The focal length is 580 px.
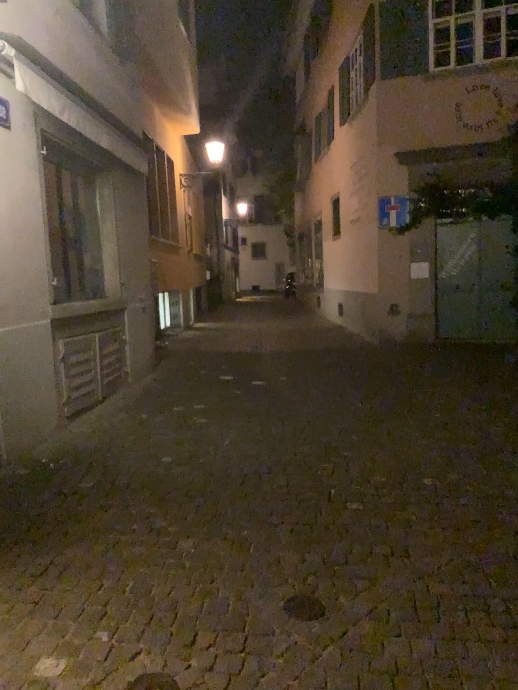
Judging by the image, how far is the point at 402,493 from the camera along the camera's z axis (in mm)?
3773

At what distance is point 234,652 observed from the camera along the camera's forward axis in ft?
7.32

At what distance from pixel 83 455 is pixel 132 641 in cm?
232

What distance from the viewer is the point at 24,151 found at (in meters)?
4.63

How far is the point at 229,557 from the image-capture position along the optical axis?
115 inches

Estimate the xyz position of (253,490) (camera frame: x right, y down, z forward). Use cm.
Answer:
(-3, 101, 380)

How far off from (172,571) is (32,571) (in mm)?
669

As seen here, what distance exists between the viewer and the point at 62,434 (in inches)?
195

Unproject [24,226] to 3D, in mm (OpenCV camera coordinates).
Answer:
(-1856, -883, 4590)

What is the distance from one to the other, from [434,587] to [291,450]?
6.63 feet

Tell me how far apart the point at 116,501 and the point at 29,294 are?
1.96 metres

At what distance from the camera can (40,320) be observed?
4.68 meters

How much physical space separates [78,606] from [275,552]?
100 cm

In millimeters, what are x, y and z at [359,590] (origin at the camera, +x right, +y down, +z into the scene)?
(466, 1168, 2666)

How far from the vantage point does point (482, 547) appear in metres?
3.08

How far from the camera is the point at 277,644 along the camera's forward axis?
2.29 metres

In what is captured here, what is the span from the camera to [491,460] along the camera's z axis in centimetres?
431
